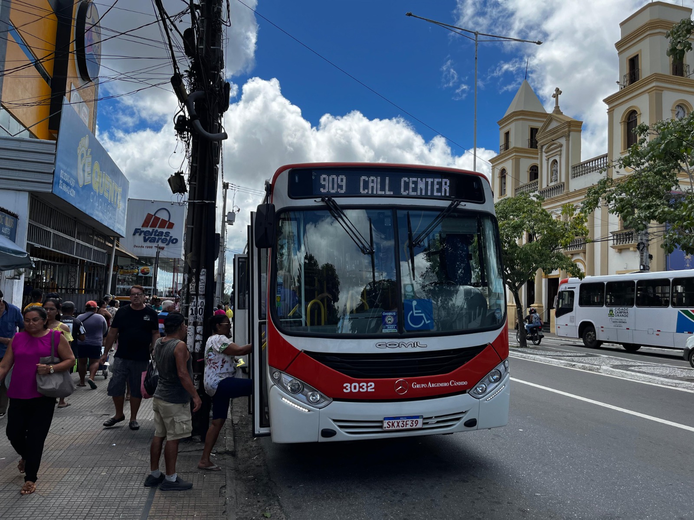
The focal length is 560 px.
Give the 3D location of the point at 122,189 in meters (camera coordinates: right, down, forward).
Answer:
(-10.90, -3.45, 27.36)

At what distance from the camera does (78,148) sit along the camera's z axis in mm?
17703

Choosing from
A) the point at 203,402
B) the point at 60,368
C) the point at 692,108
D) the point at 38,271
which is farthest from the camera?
the point at 692,108

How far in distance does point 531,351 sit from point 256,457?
1466cm

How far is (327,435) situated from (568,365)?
38.8 feet

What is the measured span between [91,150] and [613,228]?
86.7 feet

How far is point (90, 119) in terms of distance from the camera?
2331 cm

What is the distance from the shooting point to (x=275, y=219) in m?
5.52

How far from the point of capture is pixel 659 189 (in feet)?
43.3

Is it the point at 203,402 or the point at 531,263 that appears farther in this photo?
the point at 531,263

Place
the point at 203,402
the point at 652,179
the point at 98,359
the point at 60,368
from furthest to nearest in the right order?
the point at 652,179
the point at 98,359
the point at 203,402
the point at 60,368

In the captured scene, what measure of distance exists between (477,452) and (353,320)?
245cm

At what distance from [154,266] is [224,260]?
966 centimetres

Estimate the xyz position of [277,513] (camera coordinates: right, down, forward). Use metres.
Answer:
(-0.57, 2.10, 4.66)

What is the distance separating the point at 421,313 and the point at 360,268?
73 cm

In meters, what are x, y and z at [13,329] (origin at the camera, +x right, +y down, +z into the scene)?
(-4.25, 0.89, 7.16)

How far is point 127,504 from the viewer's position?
460 cm

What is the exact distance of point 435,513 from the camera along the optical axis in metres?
4.57

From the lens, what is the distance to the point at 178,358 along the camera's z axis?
4.91 m

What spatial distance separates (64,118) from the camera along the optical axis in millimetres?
16016

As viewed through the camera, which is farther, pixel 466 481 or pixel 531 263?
pixel 531 263

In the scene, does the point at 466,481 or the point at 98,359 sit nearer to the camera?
the point at 466,481

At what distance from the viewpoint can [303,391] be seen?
16.8ft
